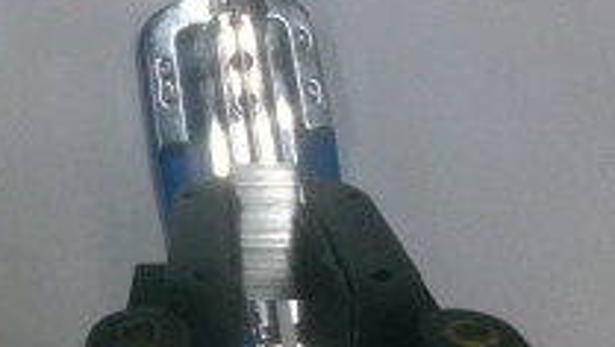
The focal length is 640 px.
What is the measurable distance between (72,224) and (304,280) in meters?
0.122

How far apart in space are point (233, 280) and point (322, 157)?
124 millimetres

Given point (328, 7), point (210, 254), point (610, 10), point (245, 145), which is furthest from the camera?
point (610, 10)

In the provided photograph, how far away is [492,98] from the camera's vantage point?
0.228 meters

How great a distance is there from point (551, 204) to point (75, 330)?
0.519 ft

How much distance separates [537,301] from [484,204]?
0.113ft

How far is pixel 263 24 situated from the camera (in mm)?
178

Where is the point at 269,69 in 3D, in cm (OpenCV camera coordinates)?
(-1.1, -2.9, 18.2)

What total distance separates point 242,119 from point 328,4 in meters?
0.066

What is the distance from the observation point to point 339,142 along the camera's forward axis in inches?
8.42

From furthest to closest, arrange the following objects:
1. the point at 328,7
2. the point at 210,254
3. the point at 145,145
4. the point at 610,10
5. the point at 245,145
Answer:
the point at 610,10, the point at 328,7, the point at 145,145, the point at 245,145, the point at 210,254

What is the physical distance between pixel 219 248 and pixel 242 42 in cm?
10.7

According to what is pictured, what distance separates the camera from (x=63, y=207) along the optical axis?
191 millimetres

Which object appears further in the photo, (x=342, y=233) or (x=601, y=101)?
(x=601, y=101)

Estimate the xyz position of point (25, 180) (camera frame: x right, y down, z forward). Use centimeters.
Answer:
(-8.9, 0.2, 19.0)

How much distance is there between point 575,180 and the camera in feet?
0.745

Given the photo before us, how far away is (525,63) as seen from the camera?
233mm

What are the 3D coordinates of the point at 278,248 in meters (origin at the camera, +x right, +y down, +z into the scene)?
(-0.005, 0.011, 0.096)

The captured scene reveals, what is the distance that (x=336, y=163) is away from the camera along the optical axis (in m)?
0.200

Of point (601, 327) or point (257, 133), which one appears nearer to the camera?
point (257, 133)

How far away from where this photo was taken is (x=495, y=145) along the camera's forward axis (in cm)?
22.4

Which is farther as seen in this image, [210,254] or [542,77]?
[542,77]

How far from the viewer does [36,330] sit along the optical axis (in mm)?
182
